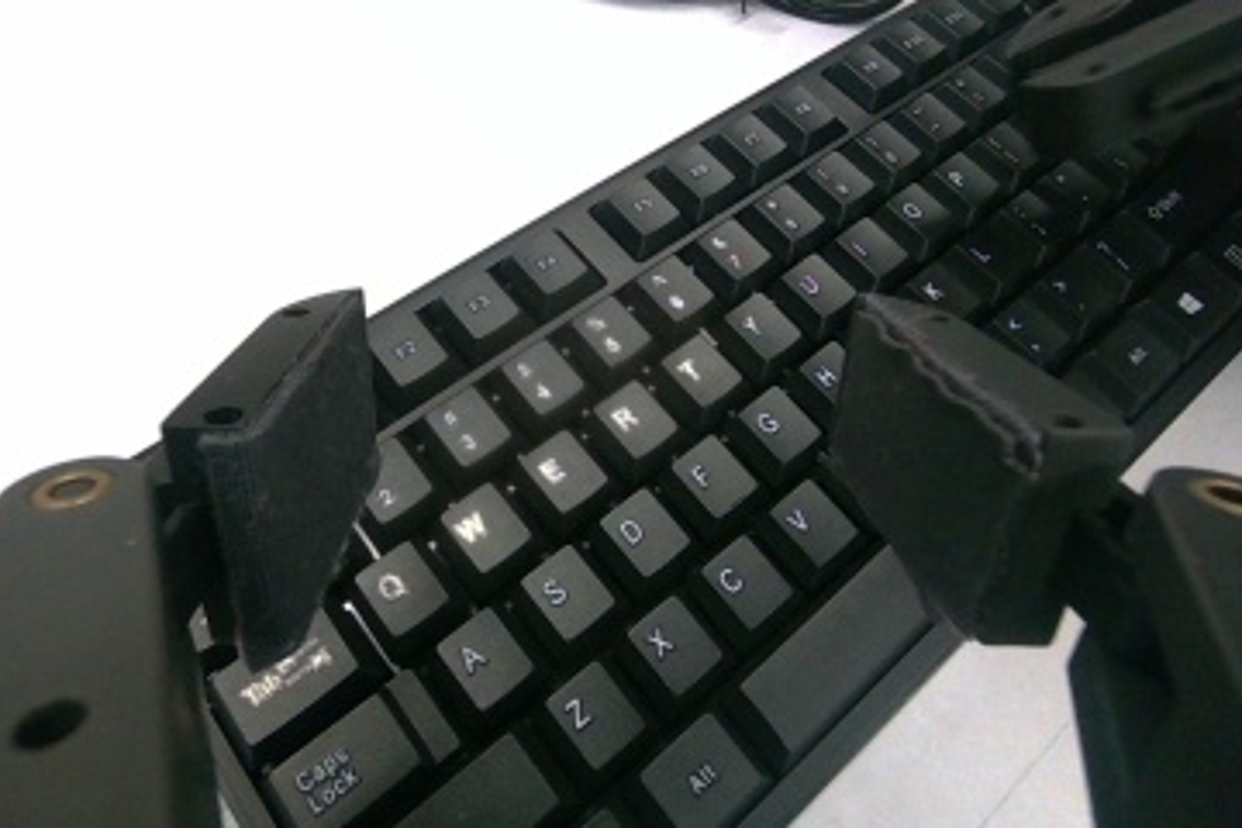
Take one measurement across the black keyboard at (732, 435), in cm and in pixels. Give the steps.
Physical span ≈ 12.6 cm
Edges: (520, 231), (953, 647)
Apparent span = √((953 - 520)² + (647 - 231)²) = 600 px
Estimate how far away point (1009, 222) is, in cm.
18.5
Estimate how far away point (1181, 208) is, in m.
0.192
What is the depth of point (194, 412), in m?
0.079
